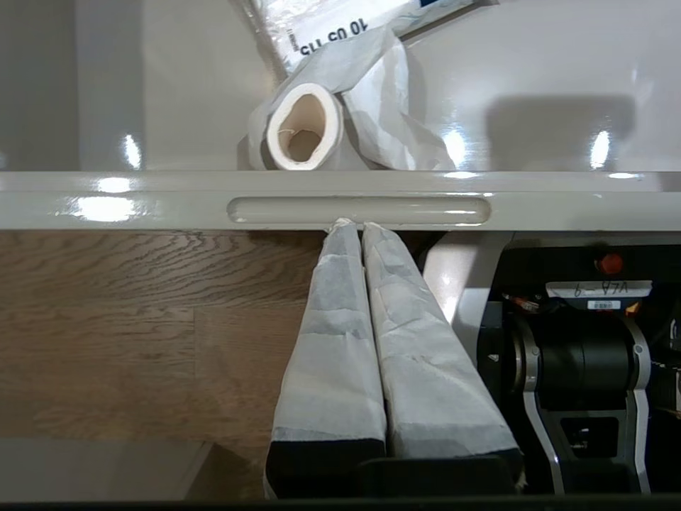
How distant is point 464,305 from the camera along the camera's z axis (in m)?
0.581

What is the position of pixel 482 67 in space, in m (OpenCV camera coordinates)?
(0.129, -0.171, 0.425)

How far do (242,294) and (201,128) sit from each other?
452 millimetres

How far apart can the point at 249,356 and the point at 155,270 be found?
0.761 feet

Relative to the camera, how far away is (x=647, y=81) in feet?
1.405

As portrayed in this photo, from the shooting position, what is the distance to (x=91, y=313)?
0.814m

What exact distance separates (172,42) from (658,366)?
72.5 cm

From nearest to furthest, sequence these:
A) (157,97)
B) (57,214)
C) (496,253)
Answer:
(57,214), (157,97), (496,253)

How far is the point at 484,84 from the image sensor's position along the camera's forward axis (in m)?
0.426

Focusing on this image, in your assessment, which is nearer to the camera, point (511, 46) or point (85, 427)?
point (511, 46)

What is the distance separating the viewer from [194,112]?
41.6cm

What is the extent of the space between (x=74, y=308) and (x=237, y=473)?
429 millimetres

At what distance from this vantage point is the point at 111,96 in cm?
41.4

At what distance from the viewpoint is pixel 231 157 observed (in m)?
0.419

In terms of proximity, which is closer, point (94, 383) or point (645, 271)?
point (645, 271)

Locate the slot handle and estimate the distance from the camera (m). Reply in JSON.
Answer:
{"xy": [360, 210], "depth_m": 0.225}

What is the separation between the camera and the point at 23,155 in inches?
13.55

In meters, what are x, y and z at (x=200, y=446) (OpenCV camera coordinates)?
(-0.260, 0.353, 0.829)
